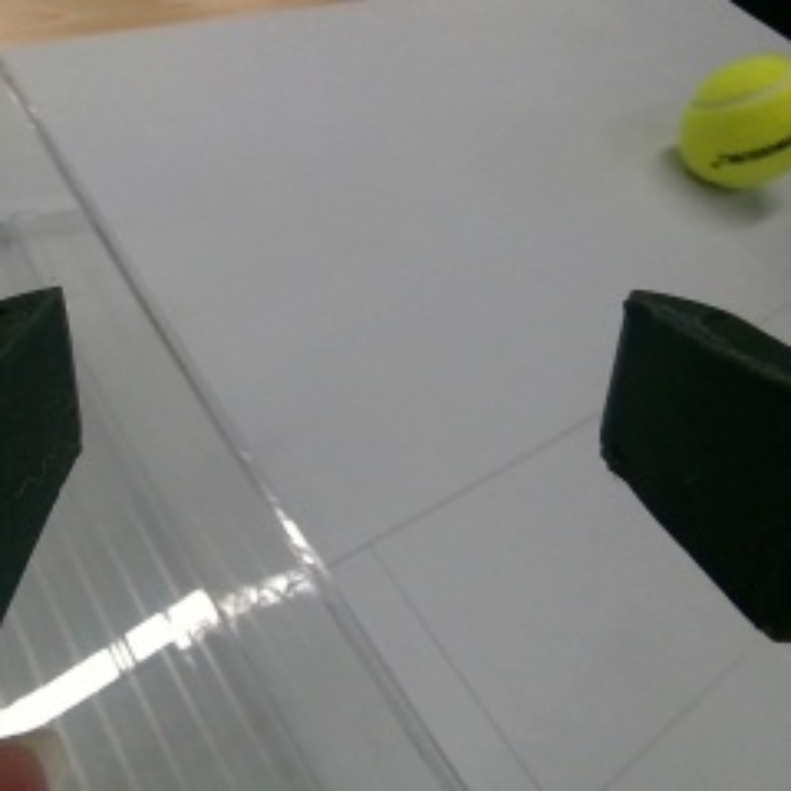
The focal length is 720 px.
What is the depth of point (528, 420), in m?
0.272
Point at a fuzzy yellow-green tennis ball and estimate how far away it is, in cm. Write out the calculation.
Pixel: (756, 113)
Edges: (753, 57), (753, 186)
Span in the image = 186 - 57 = 129 px
Real span: about 6.4 cm
Depth = focal length * real span / span in the image = 720 * 6.4 / 129 = 35.7 cm
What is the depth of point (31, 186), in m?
0.294
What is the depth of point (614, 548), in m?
0.246
